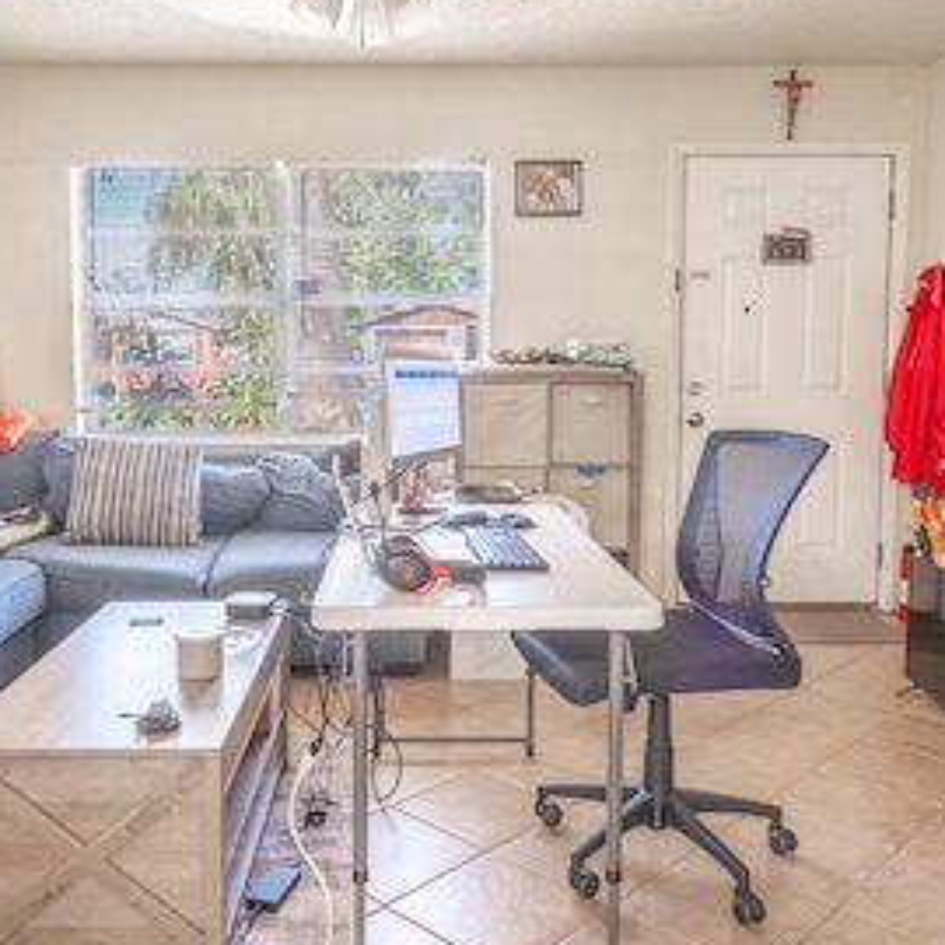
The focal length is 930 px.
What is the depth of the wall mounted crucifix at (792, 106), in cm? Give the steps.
Edges: (805, 75), (784, 140)
Physical size ≈ 29.8 cm
Apparent size = √((805 - 784)² + (140 - 75)²) = 68 px
Distance = focal length · physical size / apparent size = 930 · 29.8 / 68 = 407.6 cm
